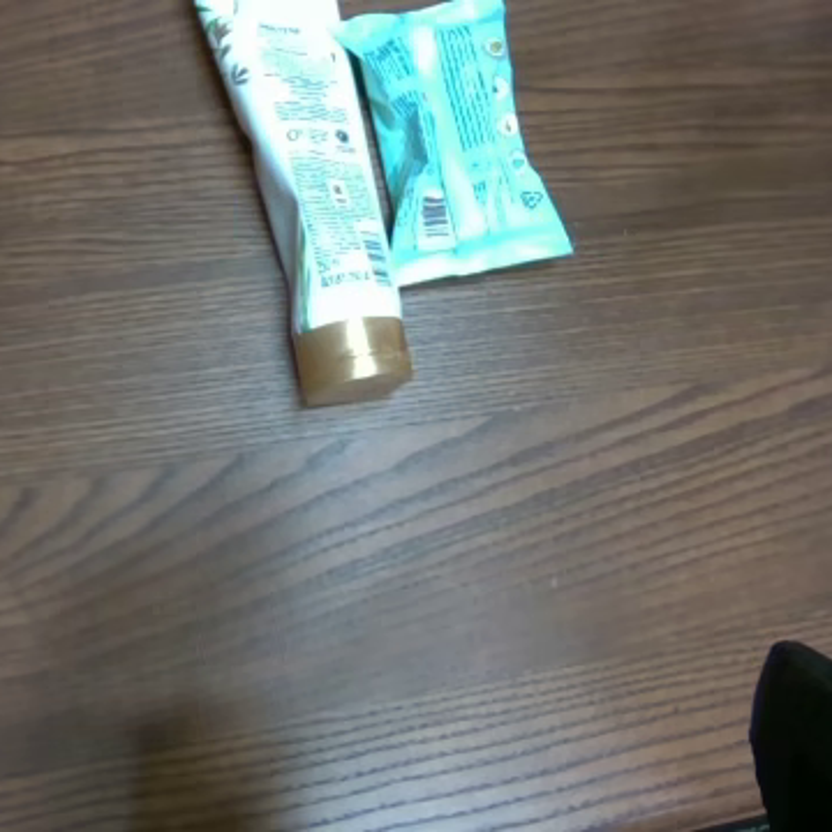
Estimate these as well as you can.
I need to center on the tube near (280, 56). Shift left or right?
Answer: Left.
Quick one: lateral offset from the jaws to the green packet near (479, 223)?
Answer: Right by 0.060 m.
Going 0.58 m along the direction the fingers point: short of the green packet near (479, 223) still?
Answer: No.
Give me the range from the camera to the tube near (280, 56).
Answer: 0.330 m.
